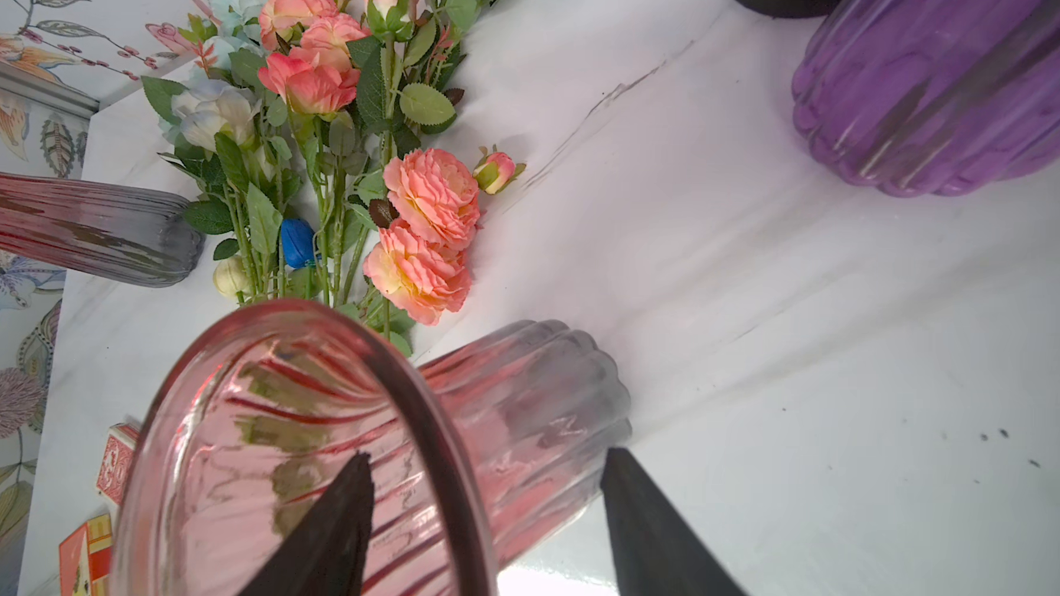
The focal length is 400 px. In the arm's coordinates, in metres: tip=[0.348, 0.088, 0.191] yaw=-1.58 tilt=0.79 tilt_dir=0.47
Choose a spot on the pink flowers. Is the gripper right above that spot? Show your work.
Pink flowers: pixel (431, 199)
Where the gripper would land: (604, 402)
Error right in the image ≈ -0.094 m
Error up in the image ≈ 0.120 m
Image right, in the arm's axes = (cos(yaw), sin(yaw)) = (cos(-1.58), sin(-1.58)) = (-0.009, -1.000)
Image up, in the arm's axes = (-sin(yaw), cos(yaw)) = (1.000, -0.009)
Move = error right × image right + error up × image up = -0.094 × (-0.009, -1.000) + 0.120 × (1.000, -0.009) = (0.121, 0.093) m
New position = tip + move = (0.348, 0.088) + (0.121, 0.093) = (0.469, 0.181) m
Distance to move = √(0.121² + 0.093²) = 0.153 m
Lined up (within 0.02 m)? 0.153 ≥ 0.02, so no
